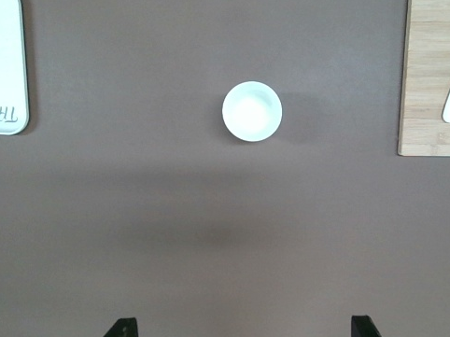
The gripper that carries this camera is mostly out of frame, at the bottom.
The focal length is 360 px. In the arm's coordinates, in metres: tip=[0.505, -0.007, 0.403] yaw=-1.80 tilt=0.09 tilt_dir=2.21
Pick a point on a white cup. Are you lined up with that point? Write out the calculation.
White cup: at (252, 108)
Where the gripper would land: (273, 180)
Error right in the picture ≈ -0.024 m
Error up in the picture ≈ 0.106 m
Picture right, in the arm's axes = (cos(yaw), sin(yaw)) = (cos(-1.80), sin(-1.80)) = (-0.227, -0.974)
Picture up, in the arm's axes = (-sin(yaw), cos(yaw)) = (0.974, -0.227)
Move = error right × picture right + error up × picture up = -0.024 × (-0.227, -0.974) + 0.106 × (0.974, -0.227) = (0.109, -0.001) m
Goal = tip + move = (0.505, -0.007) + (0.109, -0.001) = (0.614, -0.008) m
Distance to move = √(0.109² + (-0.001)²) = 0.109 m
Lined up (within 0.02 m)? 0.109 ≥ 0.02, so no
